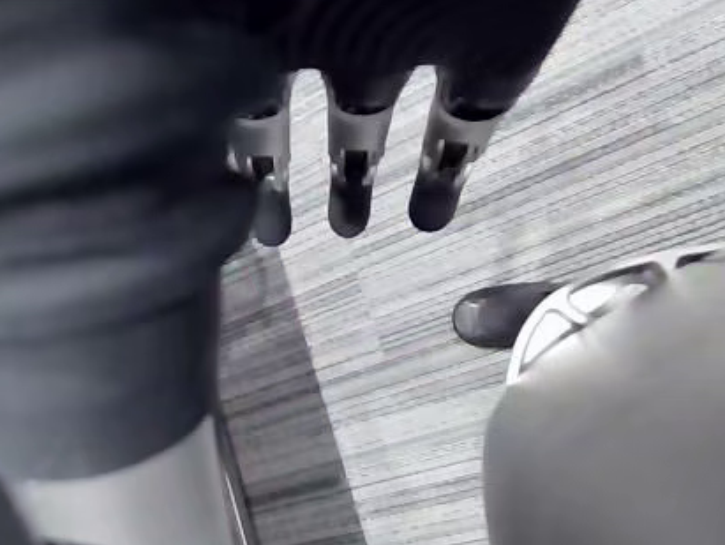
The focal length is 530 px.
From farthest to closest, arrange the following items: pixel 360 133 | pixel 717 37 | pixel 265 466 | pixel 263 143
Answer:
pixel 265 466 > pixel 717 37 > pixel 360 133 > pixel 263 143

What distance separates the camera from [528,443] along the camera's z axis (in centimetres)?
18.2

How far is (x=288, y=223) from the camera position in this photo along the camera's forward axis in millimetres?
170

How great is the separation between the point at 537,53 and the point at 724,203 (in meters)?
0.56

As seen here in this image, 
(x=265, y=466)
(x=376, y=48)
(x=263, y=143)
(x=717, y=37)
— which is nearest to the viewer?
(x=376, y=48)

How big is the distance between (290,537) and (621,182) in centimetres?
55.7

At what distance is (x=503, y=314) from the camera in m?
0.59

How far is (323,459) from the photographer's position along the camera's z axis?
64.5 centimetres

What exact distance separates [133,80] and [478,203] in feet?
1.98

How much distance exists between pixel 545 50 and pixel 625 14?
60.7cm

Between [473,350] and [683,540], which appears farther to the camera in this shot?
[473,350]

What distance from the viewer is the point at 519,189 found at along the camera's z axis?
0.61 metres

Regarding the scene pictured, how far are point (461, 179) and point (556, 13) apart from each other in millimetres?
80

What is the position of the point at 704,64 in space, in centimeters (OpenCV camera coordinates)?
(33.7, -20.4, 57.4)

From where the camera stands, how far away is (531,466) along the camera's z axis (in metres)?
0.17

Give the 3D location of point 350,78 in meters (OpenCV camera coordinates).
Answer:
(-0.002, -0.030, 0.085)

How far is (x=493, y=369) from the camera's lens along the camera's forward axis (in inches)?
23.59

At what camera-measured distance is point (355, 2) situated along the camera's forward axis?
0.223ft

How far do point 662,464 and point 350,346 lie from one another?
52.4 centimetres

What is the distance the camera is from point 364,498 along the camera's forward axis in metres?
0.62

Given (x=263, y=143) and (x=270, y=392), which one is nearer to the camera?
(x=263, y=143)

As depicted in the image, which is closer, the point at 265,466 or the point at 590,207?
the point at 590,207

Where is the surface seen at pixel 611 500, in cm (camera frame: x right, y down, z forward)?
(6.5, 5.9, 14.1)
